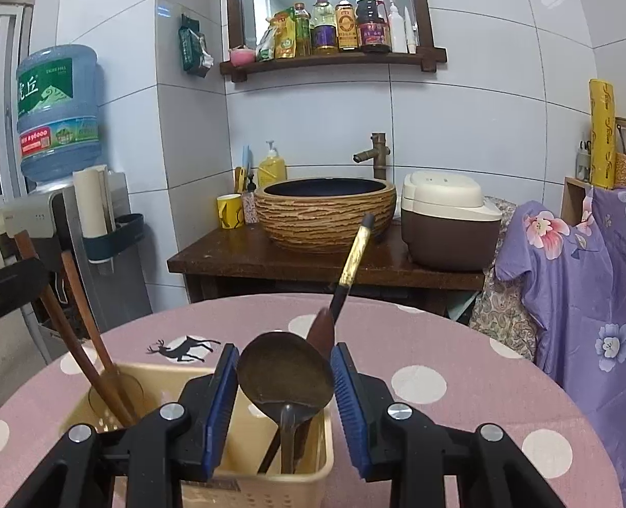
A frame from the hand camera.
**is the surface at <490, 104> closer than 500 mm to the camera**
no

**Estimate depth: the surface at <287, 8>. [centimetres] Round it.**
Looks like 83 cm.

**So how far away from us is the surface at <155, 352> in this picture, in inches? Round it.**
The depth is 16 in.

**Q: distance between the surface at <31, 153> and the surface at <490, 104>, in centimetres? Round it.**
Somewhere around 140 cm.

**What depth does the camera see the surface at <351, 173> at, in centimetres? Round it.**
I'd say 107 cm.

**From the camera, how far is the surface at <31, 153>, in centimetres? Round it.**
Depth: 54 cm.

